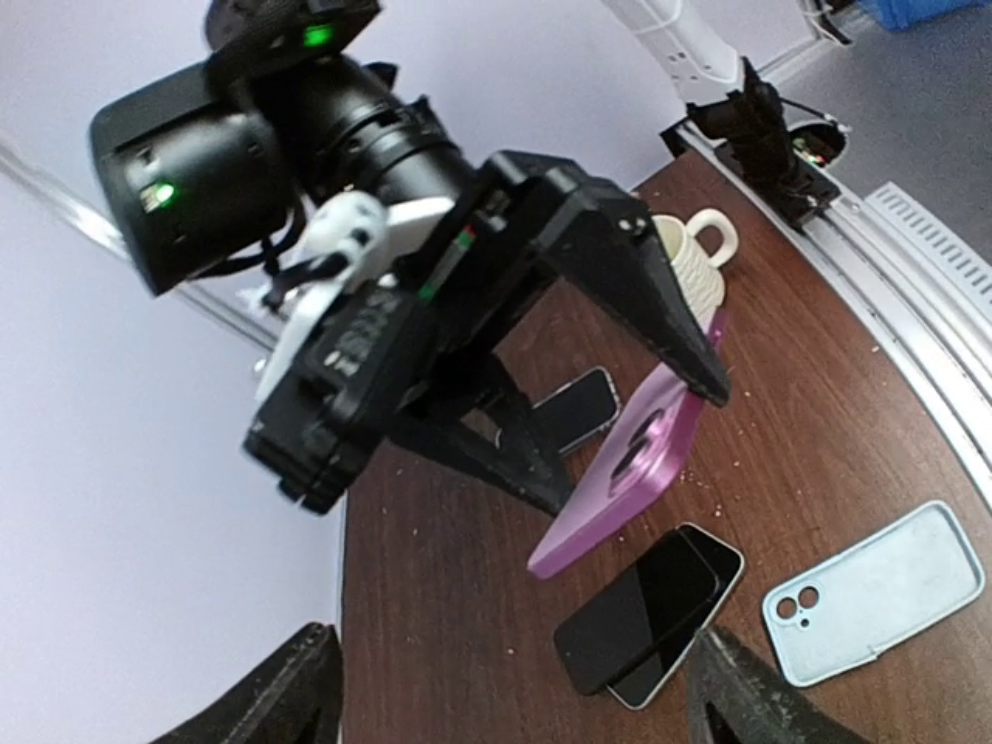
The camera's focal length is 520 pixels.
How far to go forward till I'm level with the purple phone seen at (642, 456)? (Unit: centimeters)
5.6 cm
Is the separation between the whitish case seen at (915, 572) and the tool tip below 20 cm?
No
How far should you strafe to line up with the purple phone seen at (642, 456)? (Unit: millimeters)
Right by 34 mm
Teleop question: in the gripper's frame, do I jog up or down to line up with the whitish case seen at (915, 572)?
Down
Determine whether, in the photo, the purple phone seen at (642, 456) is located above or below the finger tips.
Above
